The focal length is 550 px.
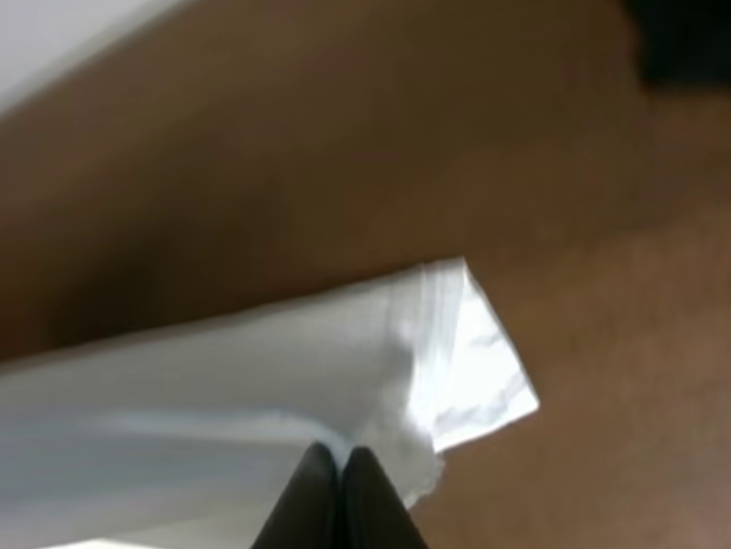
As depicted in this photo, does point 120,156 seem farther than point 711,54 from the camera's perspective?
Yes

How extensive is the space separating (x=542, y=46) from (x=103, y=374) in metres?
0.44

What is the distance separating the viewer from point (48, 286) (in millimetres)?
533

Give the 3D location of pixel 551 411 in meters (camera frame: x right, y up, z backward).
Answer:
(0.119, -0.088, -0.359)

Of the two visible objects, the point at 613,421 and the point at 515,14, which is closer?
the point at 613,421

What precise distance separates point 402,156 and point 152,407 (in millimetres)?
281

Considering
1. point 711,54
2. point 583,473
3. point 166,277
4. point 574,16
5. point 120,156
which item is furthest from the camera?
point 120,156

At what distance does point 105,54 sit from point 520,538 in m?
0.61

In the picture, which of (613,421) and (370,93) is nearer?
(613,421)

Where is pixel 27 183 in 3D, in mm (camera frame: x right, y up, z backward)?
(-372, 100, -581)

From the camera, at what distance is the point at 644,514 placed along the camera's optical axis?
1.082 feet

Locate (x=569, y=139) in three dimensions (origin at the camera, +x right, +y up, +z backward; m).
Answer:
(0.146, 0.097, -0.398)

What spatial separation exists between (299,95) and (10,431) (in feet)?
1.20

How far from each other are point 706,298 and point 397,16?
1.066 ft

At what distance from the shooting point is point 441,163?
42.6 cm

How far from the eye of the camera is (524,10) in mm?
435

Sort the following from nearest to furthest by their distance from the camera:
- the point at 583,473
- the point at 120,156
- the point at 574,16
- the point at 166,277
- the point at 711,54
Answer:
the point at 583,473 < the point at 711,54 < the point at 574,16 < the point at 166,277 < the point at 120,156

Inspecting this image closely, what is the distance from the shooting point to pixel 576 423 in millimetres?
353

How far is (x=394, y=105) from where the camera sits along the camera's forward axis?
0.45m

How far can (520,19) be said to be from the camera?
43.4 centimetres

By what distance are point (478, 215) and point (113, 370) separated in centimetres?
32.3

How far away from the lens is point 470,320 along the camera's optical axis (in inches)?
15.22

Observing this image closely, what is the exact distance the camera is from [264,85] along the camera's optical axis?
1.648 feet
